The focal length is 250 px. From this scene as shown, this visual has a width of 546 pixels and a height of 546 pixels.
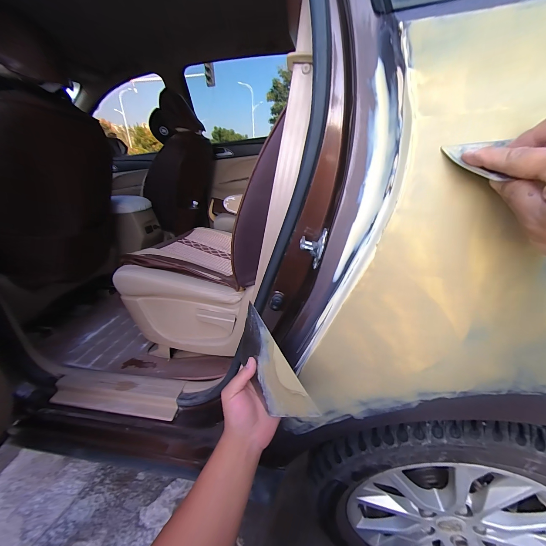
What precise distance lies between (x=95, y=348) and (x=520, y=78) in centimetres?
132.9

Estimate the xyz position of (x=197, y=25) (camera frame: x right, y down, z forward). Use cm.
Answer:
(-49.3, -162.4, 162.6)

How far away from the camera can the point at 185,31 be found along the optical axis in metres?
1.594

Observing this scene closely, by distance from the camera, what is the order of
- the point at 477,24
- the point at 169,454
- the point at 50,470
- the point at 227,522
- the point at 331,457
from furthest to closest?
the point at 50,470, the point at 169,454, the point at 331,457, the point at 227,522, the point at 477,24

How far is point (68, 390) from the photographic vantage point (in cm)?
78.6

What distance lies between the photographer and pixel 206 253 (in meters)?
0.967

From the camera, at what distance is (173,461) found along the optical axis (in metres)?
0.704

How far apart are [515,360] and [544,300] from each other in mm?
85

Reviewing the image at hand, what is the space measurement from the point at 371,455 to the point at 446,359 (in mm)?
284

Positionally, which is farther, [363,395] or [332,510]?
[332,510]

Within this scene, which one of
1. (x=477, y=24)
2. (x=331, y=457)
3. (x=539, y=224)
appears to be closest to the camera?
(x=539, y=224)

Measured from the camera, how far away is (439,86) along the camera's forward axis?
0.265m

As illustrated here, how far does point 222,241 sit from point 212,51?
159.4 centimetres

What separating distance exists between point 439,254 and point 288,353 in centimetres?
26.6

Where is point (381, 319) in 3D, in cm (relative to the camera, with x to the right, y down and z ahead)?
(14.6, 6.2, 33.3)

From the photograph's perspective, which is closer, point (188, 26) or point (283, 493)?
point (283, 493)

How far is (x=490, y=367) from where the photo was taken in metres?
0.326

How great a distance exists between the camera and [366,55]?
0.306m

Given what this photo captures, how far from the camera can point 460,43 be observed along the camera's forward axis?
0.842ft

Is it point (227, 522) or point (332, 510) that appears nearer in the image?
point (227, 522)

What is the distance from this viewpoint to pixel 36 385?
796 millimetres

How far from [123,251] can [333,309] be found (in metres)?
1.238

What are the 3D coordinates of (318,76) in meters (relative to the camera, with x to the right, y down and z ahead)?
(0.063, -0.269, 0.339)
